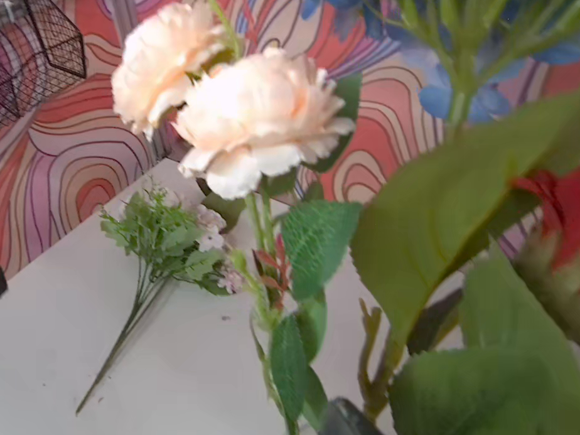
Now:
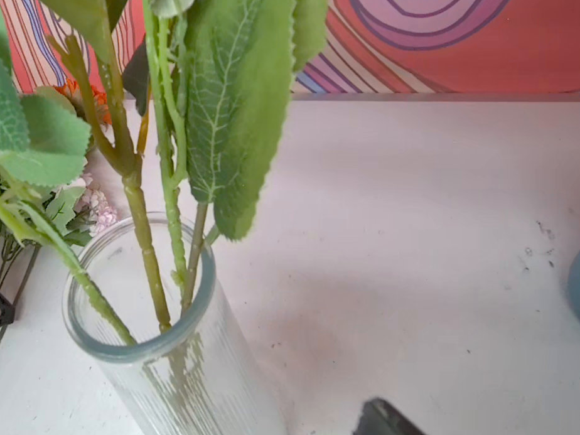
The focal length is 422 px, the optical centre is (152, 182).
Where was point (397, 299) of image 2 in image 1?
out of view
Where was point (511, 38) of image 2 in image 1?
out of view
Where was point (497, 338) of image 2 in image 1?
out of view
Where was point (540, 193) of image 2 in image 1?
out of view
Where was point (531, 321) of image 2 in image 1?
out of view
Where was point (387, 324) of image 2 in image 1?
out of view
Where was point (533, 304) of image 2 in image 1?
out of view
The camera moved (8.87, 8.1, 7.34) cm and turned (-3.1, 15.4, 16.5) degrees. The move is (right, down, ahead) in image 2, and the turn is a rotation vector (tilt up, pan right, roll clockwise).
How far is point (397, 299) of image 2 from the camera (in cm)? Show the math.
In image 1: out of view, so can't triangulate
Depth by eye ≈ 33.3 cm
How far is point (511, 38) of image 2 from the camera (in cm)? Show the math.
In image 1: out of view, so can't triangulate
Depth by eye ≈ 42.4 cm
